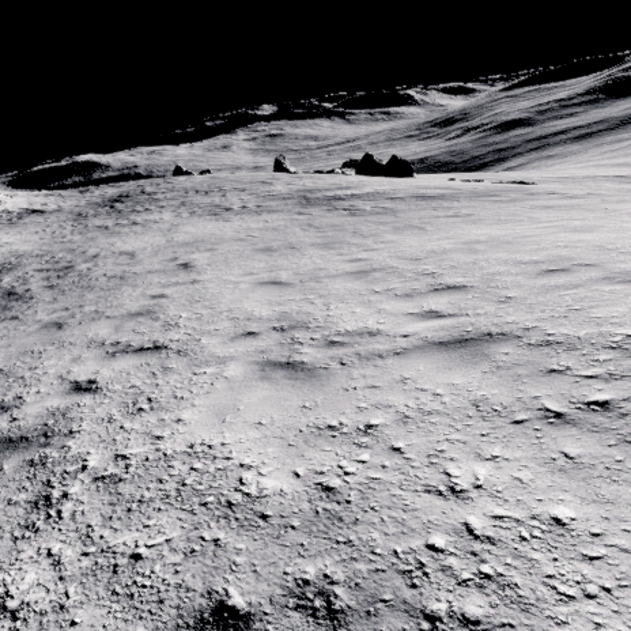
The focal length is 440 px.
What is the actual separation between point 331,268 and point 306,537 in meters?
7.13

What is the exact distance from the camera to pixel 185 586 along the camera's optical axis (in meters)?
1.83

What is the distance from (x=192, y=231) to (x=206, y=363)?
14.3 metres

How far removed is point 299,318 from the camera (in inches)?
232

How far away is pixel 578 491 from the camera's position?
1938 mm

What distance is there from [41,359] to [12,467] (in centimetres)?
329

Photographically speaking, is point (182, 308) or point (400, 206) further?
point (400, 206)

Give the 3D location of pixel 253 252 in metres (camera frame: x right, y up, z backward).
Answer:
(-1.76, 1.75, -12.23)

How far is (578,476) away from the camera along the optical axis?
2027 mm

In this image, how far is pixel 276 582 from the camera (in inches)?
69.1

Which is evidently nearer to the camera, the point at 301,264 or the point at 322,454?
the point at 322,454

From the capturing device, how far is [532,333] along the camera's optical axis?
3803mm

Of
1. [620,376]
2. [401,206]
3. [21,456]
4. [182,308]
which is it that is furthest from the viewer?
[401,206]

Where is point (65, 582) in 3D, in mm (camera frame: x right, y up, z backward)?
(-1211, -1296, -1999)

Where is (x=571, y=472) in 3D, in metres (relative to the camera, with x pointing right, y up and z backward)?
(1.20, -0.74, -2.06)

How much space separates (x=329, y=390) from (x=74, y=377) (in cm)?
350

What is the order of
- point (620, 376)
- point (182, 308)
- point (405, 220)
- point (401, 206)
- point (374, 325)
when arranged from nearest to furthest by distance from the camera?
point (620, 376) < point (374, 325) < point (182, 308) < point (405, 220) < point (401, 206)

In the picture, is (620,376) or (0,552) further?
(620,376)

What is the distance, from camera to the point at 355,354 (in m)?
4.36

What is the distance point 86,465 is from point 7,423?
1867mm

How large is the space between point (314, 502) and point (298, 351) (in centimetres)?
268

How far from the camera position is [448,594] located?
1554 millimetres

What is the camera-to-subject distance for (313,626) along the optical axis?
154 centimetres
